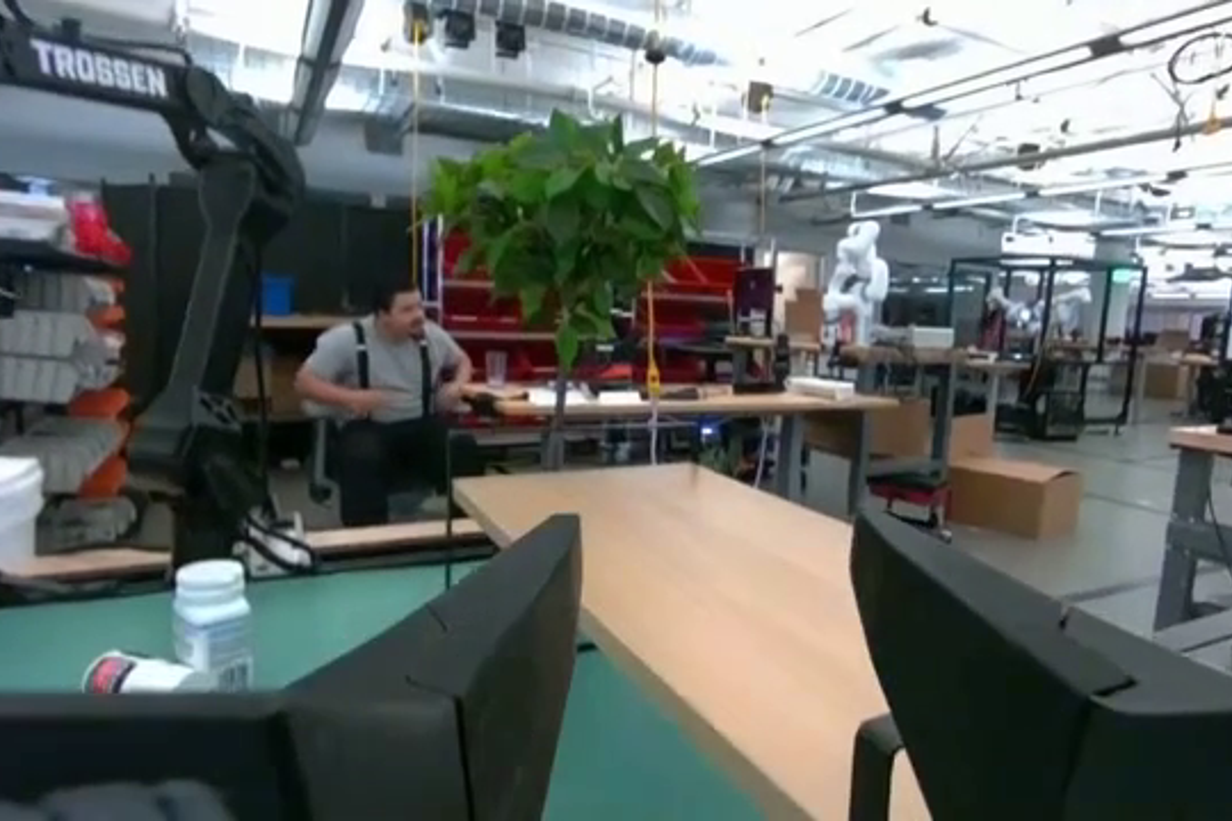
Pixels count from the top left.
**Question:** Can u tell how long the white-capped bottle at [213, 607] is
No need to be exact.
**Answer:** close to 7 centimetres

